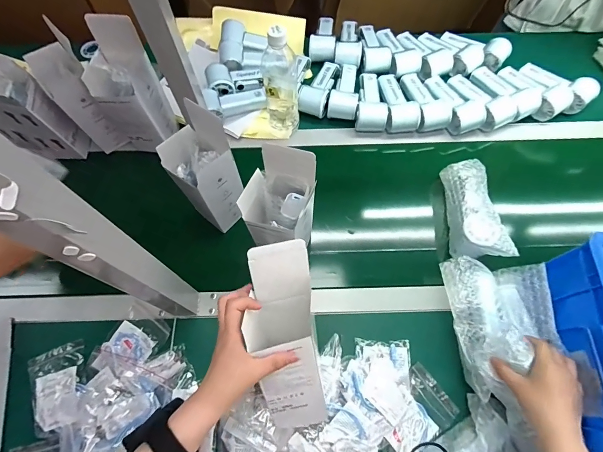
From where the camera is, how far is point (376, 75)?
2.410ft

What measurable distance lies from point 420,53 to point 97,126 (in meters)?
0.69

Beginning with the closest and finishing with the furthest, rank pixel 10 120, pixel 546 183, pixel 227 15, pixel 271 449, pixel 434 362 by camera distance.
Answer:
pixel 271 449, pixel 434 362, pixel 10 120, pixel 227 15, pixel 546 183

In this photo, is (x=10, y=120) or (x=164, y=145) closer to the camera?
(x=164, y=145)

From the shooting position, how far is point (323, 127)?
2.353 ft

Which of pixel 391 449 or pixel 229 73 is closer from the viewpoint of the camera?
pixel 391 449

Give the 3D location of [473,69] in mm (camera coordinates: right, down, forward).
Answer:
(378, -346, 731)

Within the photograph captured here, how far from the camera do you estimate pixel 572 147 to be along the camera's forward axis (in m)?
0.91

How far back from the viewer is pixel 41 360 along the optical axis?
1.718 feet

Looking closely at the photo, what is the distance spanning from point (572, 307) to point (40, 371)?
79.9 centimetres

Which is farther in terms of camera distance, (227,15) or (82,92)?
(227,15)

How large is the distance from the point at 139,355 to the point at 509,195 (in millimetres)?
1117

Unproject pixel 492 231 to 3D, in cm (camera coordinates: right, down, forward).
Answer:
(31.8, 0.9, 55.3)

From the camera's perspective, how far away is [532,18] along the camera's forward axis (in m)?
0.82

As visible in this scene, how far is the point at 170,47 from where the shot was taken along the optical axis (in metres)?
0.48

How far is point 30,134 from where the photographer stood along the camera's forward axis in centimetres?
61.8

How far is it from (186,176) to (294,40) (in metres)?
0.49

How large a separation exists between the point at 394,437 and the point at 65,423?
47.5 centimetres

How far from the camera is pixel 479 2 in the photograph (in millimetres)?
1078

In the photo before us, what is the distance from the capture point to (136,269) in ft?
1.17

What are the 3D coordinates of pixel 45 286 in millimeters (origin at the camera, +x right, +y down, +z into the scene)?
(-455, 107, 589)

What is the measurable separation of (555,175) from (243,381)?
1047 mm

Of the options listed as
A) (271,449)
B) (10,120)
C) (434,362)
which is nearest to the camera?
(271,449)
